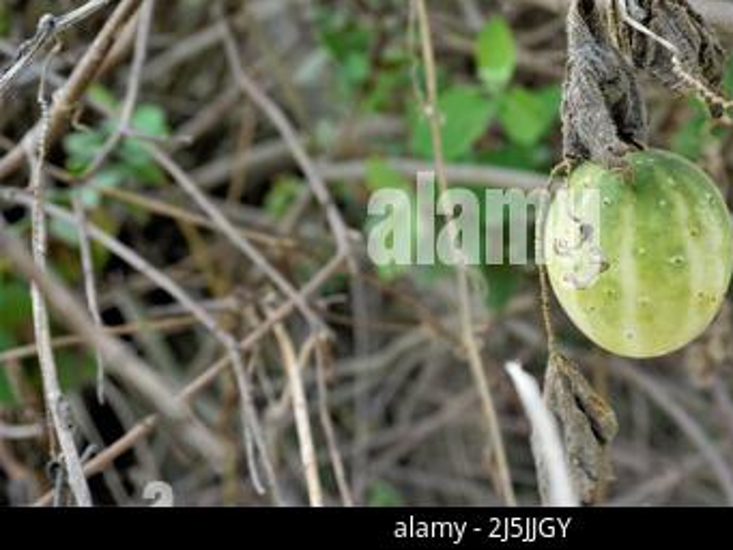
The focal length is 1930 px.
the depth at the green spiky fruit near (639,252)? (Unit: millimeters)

410 millimeters.

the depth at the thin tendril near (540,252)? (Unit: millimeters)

425 millimeters.

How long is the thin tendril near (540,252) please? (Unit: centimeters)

4.1 centimeters.

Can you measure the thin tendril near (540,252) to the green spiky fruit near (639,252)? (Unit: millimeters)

25 millimeters.

